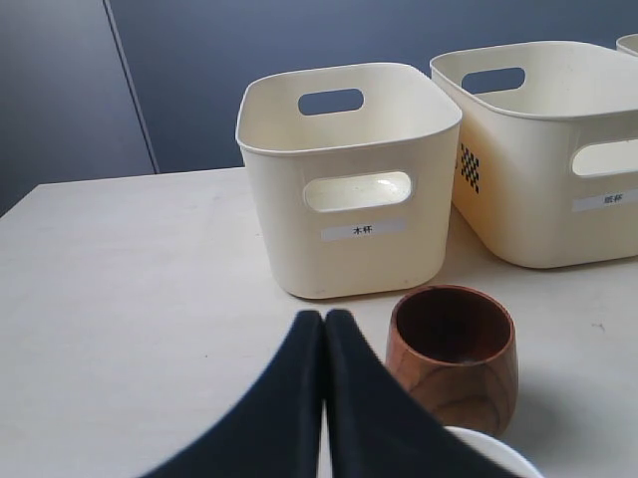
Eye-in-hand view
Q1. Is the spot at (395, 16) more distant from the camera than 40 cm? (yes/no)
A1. yes

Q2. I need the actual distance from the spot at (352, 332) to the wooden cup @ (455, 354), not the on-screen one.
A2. 27.2 cm

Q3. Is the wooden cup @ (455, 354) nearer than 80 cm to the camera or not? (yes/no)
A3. yes

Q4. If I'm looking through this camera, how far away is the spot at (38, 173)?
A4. 103.8 cm

